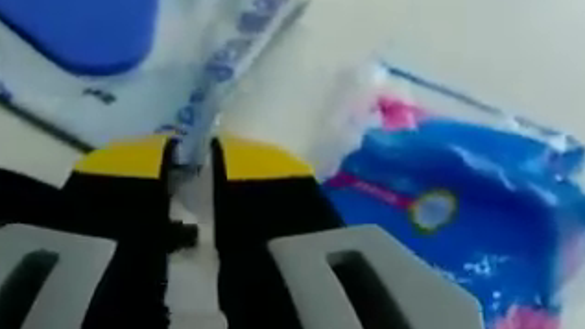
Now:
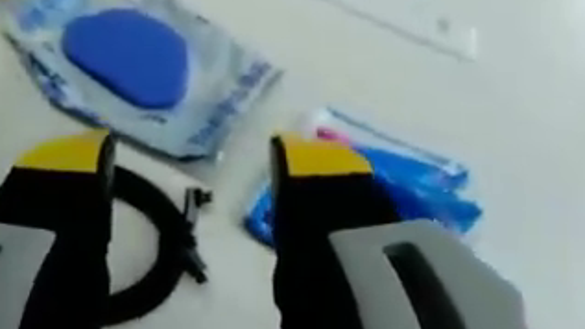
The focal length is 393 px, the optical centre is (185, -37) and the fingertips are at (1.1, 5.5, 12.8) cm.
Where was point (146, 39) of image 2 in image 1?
out of view
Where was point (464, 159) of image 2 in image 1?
[575, 132]
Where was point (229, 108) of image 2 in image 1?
[223, 69]
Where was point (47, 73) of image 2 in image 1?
out of view
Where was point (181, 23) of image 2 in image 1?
out of view
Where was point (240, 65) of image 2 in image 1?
out of view
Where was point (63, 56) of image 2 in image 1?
out of view
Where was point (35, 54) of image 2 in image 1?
out of view
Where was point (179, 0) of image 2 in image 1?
out of view
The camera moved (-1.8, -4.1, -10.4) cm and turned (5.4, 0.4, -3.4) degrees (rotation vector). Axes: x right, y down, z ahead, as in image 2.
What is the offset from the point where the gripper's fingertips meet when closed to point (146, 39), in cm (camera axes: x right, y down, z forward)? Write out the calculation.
In image 1: out of view, so can't triangulate
Estimated depth ≈ 30.1 cm
Right of the camera = (x - centre x) * depth / focal length = (146 - 185) * 30.1 / 393 = -3.0 cm
Down from the camera = (y - centre y) * depth / focal length = (39 - (-37)) * 30.1 / 393 = 5.8 cm
Offset = (right, down, depth) - fingertips = (-3.0, 5.8, 30.1) - (1.1, 5.5, 12.8) = (-4.1, 0.3, 17.3) cm
Would closing now pinch that exact spot? no
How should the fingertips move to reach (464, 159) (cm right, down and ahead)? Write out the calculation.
In image 1: (575, 132)
Lens distortion: too large to triangulate
Estimated depth ≈ 21.0 cm
Right of the camera ≈ 20.8 cm
Down from the camera ≈ 14.6 cm
Offset = (right, down, depth) - fingertips = (20.8, 14.6, 21.0) - (1.1, 5.5, 12.8) = (19.7, 9.1, 8.2) cm
Would closing now pinch that exact spot? no
